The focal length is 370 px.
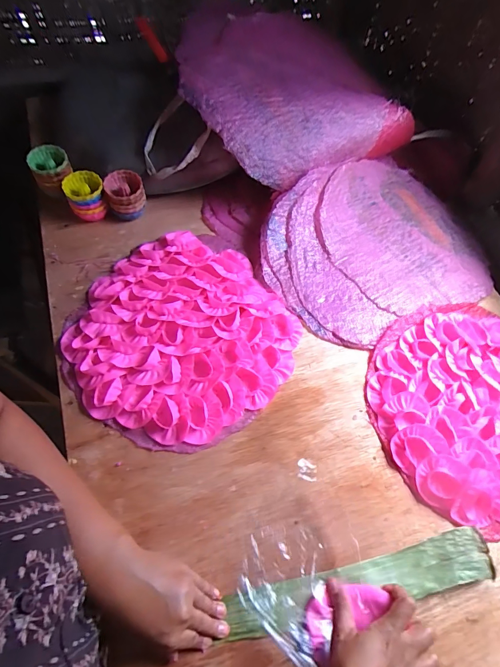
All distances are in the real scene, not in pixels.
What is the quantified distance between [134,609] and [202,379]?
26.6cm

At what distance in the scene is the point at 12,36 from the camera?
957mm

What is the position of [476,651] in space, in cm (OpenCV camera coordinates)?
(26.2, 36.8, 42.3)

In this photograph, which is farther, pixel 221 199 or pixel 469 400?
pixel 221 199

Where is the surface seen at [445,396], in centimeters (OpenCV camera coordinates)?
(28.9, 9.3, 53.9)

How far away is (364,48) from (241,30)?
1.883 feet

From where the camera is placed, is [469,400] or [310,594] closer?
[310,594]

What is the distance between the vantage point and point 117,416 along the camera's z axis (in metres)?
0.496

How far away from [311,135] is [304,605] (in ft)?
2.262

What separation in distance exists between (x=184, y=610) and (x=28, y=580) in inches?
6.36

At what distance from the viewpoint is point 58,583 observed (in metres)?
0.280

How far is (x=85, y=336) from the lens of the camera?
1.760 feet

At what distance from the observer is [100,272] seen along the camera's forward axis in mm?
615

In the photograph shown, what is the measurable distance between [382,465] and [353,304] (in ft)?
0.840

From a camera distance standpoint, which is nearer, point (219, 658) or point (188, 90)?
point (219, 658)

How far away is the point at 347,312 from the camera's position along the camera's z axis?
603 millimetres

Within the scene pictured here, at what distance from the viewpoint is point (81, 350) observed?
1.741ft

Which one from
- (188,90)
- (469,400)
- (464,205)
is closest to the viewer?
(469,400)

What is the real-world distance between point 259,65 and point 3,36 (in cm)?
77.4

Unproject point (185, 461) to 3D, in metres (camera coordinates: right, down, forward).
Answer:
(-0.086, 0.172, 0.491)

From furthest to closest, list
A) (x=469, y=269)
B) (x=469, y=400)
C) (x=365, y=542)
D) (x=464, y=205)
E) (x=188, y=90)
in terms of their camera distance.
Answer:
(x=464, y=205), (x=469, y=269), (x=188, y=90), (x=469, y=400), (x=365, y=542)

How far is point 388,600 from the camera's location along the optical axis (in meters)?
0.417

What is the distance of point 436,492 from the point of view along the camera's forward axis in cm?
49.1
